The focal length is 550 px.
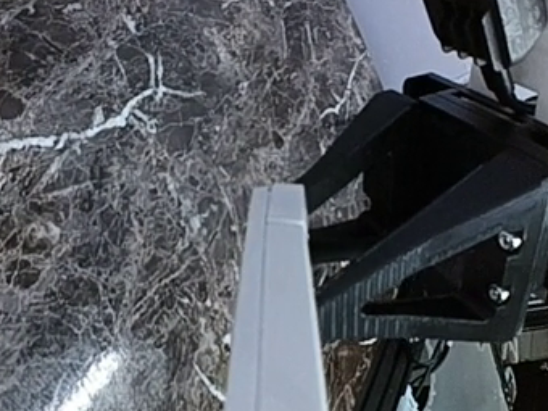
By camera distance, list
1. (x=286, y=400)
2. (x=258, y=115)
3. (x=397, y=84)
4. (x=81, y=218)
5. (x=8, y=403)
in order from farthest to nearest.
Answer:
1. (x=397, y=84)
2. (x=258, y=115)
3. (x=81, y=218)
4. (x=8, y=403)
5. (x=286, y=400)

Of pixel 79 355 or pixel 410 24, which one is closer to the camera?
pixel 79 355

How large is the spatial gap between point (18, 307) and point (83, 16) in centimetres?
17.3

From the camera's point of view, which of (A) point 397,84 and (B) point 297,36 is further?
(A) point 397,84

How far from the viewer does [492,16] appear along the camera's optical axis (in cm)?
14.9

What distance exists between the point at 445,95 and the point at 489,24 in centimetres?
4.9

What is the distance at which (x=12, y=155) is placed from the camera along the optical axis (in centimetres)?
25.3

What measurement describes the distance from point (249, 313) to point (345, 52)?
0.563 meters

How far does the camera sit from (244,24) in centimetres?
45.1

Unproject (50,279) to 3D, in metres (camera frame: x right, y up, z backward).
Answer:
(-0.111, -0.037, -0.260)

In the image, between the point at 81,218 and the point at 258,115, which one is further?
the point at 258,115

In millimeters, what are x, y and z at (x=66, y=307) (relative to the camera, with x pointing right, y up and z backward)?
(-105, -52, -265)

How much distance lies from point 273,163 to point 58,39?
21.1cm

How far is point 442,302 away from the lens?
0.575 ft

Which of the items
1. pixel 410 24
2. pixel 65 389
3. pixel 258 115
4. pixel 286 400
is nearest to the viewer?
pixel 286 400

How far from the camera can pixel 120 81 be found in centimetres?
32.3

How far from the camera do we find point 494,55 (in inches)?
6.36

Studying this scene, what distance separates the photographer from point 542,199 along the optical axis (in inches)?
5.85

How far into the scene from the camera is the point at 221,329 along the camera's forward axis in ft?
1.179

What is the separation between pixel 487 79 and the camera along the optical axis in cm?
18.3

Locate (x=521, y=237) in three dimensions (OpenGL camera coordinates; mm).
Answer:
(75, -10, -158)

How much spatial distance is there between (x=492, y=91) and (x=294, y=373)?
0.484 feet
